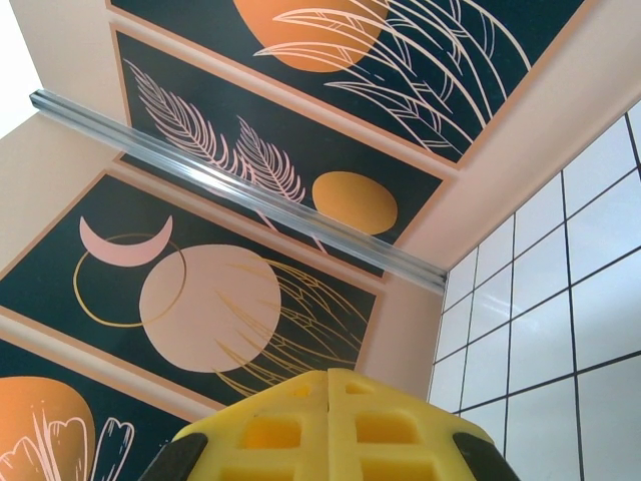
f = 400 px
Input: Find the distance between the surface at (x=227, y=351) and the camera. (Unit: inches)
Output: 26.8 in
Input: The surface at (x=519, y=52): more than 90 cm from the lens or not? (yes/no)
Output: no
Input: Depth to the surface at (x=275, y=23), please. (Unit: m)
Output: 0.562 m
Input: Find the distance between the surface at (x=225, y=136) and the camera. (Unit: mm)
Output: 762 mm
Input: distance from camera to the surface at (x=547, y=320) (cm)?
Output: 43.7 cm
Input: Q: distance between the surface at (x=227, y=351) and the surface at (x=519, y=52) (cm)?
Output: 61.8 cm
